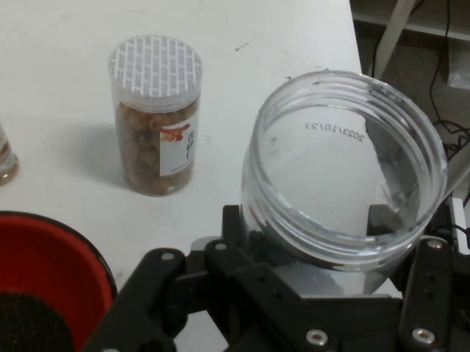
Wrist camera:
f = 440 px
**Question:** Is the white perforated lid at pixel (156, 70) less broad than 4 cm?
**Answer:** No

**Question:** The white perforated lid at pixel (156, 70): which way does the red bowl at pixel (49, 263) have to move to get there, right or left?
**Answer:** right

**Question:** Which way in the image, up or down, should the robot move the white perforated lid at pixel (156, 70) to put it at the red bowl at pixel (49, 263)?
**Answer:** down

